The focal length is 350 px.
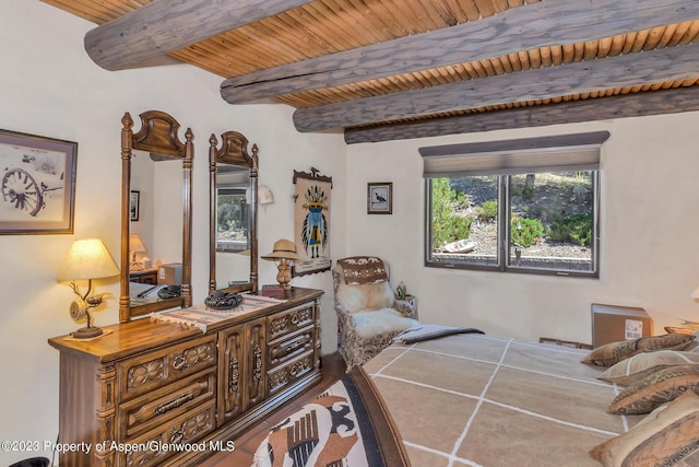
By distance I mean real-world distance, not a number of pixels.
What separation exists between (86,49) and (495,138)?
3.58 m

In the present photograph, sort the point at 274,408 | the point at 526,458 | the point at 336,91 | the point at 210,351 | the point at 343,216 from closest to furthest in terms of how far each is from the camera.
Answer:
the point at 526,458
the point at 210,351
the point at 274,408
the point at 336,91
the point at 343,216

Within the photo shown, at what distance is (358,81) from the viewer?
2.40 metres

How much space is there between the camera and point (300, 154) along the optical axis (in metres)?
3.74

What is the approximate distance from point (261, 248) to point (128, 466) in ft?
6.07

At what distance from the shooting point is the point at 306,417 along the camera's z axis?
1449 mm

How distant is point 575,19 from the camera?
5.72 ft

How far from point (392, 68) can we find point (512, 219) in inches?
96.0

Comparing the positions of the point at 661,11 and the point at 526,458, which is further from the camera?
the point at 661,11

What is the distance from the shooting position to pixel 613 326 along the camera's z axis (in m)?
3.09

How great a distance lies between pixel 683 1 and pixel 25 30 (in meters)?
3.20

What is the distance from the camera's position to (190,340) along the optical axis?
6.79ft

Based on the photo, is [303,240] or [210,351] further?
[303,240]

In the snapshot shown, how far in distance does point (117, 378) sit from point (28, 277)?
2.37 ft

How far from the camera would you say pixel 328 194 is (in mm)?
4164

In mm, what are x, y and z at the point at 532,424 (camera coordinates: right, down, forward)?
(746, 780, 1418)

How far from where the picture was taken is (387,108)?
3172mm

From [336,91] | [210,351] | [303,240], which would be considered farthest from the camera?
[303,240]

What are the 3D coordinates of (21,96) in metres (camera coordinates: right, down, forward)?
(-1.68, -0.70, 1.77)

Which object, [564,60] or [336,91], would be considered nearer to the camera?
[564,60]

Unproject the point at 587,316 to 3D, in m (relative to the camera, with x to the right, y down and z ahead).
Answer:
(2.35, 0.82, 3.43)

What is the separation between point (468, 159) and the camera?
3.98m

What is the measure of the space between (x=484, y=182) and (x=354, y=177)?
5.24 feet
